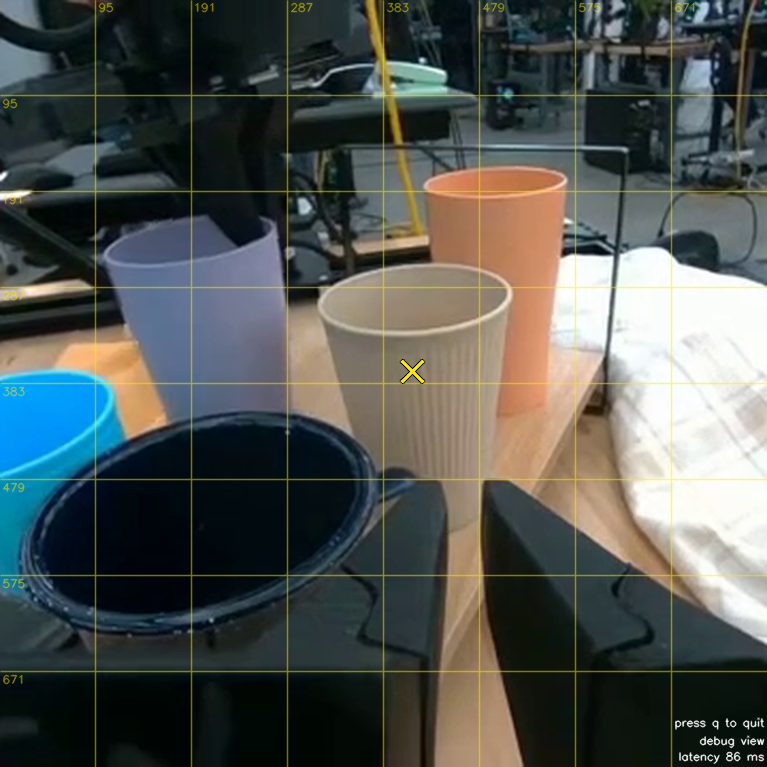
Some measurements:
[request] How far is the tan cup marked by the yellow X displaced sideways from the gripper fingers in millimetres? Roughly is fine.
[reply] Left 9 millimeters
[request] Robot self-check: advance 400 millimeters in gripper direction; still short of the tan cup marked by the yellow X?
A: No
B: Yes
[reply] A
